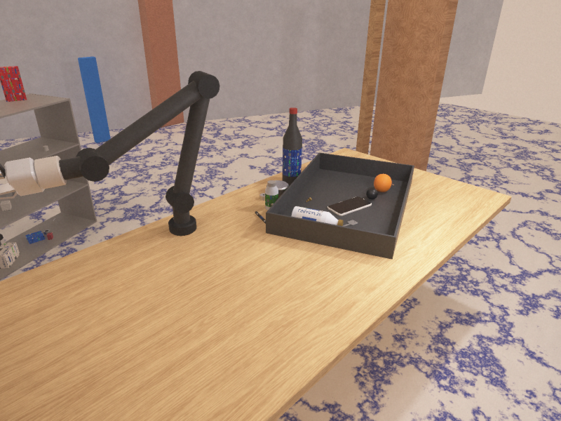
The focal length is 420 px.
Camera-to-spot at pixel (188, 198) range? (in m) Digits only.
Answer:
1.28
What's the depth of the spot at pixel (128, 213) in this frame? (in m) Digits only.
Answer:
2.71
Estimate the camera's range to the phone at (348, 205). (in m) Digits only.
Answer:
1.49
How far does the bottle at (271, 194) lie from the point of view of this shot? (in m) Digits only.
Answer:
1.45
what is distance of the spot at pixel (173, 203) to the camera
(in m) Digits only.
Answer:
1.26
Which is further off, the spot at pixel (7, 192) or the spot at pixel (336, 208)?
Answer:
spot at pixel (336, 208)
i need the depth for the spot at pixel (399, 185)
(in m) Digits only.
Answer:
1.68
